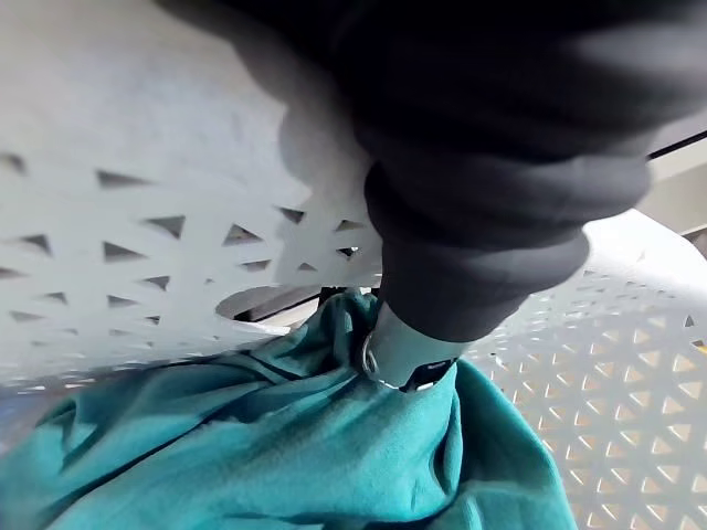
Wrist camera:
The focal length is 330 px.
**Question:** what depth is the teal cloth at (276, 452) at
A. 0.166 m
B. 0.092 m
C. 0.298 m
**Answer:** B

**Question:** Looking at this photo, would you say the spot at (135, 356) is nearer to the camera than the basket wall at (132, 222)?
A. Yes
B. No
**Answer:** B

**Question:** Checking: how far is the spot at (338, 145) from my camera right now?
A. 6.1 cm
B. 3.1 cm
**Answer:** A

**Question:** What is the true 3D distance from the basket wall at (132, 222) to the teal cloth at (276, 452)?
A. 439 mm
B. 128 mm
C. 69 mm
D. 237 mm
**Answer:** C

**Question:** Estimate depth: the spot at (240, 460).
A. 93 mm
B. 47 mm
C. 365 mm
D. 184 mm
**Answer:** A

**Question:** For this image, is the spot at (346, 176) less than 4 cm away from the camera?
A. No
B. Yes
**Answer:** A

